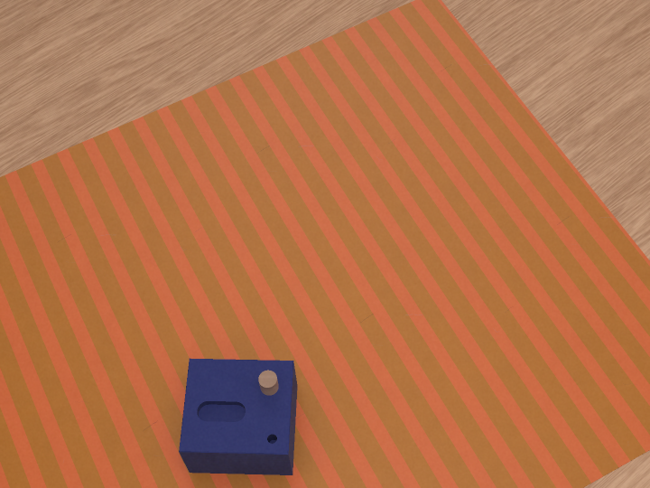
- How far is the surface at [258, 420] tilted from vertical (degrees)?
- About 90°
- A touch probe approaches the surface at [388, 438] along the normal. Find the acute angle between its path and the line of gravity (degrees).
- About 0°
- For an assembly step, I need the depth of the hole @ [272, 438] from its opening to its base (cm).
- About 1 cm
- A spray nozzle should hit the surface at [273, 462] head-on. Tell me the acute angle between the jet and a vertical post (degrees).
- About 90°
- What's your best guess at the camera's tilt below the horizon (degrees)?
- About 60°
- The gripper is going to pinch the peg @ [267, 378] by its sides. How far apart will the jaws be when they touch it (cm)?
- About 1 cm
